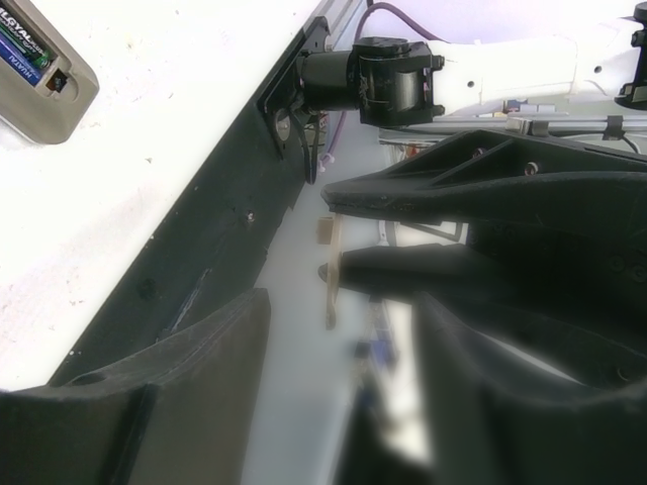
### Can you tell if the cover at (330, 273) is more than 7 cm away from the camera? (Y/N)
Y

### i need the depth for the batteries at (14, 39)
19.6 cm or so.

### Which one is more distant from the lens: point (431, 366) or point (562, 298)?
That's point (562, 298).

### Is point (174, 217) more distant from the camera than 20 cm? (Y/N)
Y

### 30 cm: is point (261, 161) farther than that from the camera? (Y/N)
Y

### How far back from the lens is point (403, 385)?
100.8 cm, roughly.

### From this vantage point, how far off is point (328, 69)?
I'd estimate 45.4 cm.

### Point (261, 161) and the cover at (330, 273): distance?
Best guess: 28.7 cm.

